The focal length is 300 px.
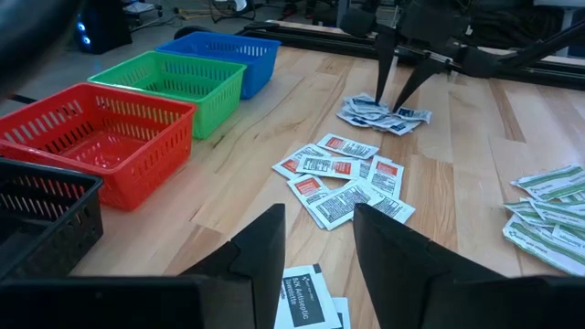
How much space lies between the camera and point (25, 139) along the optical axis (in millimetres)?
278

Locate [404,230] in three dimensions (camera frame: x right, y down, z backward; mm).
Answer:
(31, 18, -82)

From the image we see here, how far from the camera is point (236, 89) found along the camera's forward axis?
0.371m

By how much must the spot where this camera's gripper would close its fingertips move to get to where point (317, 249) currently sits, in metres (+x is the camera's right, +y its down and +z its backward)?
(0.008, 0.045, -0.122)

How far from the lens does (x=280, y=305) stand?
194mm

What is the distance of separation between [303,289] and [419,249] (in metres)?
0.149

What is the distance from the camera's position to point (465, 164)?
321 millimetres

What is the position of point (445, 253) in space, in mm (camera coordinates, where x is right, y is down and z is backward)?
(35, 20, -68)

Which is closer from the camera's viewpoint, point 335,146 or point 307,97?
point 335,146

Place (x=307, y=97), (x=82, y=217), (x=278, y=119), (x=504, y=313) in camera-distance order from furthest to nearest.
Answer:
1. (x=307, y=97)
2. (x=278, y=119)
3. (x=82, y=217)
4. (x=504, y=313)

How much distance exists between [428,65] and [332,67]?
0.207 m

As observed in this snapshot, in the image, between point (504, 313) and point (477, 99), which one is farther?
point (477, 99)

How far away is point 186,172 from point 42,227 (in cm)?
12.2

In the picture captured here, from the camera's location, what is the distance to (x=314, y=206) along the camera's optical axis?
0.864 feet

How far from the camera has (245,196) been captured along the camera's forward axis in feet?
0.901

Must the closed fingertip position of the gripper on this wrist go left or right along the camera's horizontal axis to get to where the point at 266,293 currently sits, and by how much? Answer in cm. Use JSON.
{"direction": "left", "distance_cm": 1.7}

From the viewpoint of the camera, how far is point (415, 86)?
1.236ft

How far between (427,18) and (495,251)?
0.230 m

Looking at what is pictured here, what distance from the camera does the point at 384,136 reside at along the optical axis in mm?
359

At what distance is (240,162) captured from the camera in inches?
12.35

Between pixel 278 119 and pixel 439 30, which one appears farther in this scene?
pixel 278 119

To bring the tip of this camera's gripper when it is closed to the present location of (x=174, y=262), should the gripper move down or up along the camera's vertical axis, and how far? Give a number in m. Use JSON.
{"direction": "down", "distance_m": 0.052}

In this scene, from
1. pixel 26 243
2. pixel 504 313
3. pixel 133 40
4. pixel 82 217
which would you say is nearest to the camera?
pixel 504 313

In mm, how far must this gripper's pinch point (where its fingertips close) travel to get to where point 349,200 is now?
164

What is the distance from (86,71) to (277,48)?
3.009 meters

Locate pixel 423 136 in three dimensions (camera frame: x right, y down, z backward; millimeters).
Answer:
(158, -37, -361)

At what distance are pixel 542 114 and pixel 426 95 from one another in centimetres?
15.8
